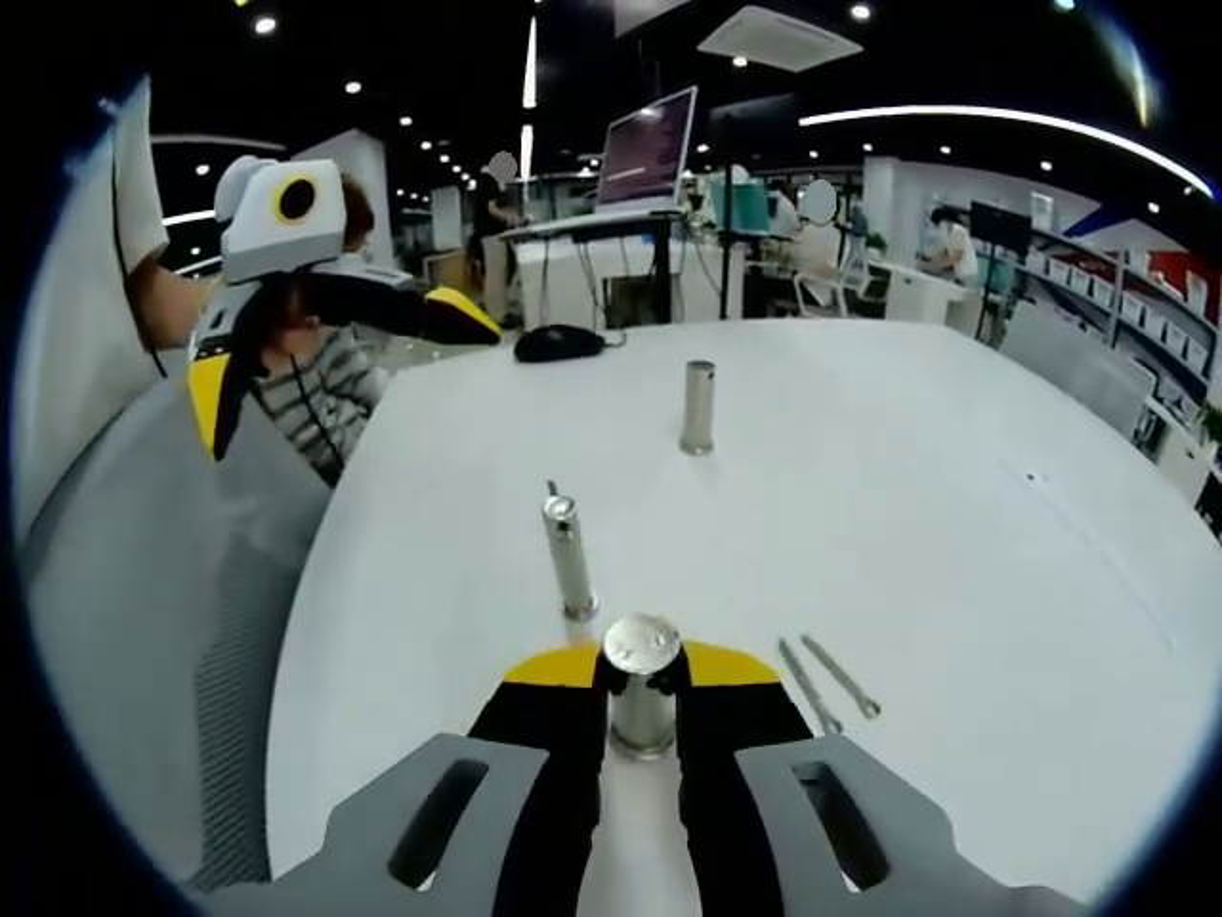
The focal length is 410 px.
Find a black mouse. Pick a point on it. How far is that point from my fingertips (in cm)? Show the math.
Where the fingertips would meet: at (643, 651), depth ~ 12.5 cm
Black mouse: at (554, 342), depth ~ 45.1 cm
Ahead = object depth - fingertip depth = 45.1 - 12.5 = 32.6 cm
Right of the fingertips ~ -9.4 cm
Down from the fingertips ~ -20.6 cm
Total distance = sqrt(ahead**2 + right**2 + down**2) = sqrt(32.6**2 + (-9.4)**2 + (-20.6)**2) = 39.7 cm
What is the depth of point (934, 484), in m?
0.25
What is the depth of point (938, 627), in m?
0.15
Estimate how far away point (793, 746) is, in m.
0.05
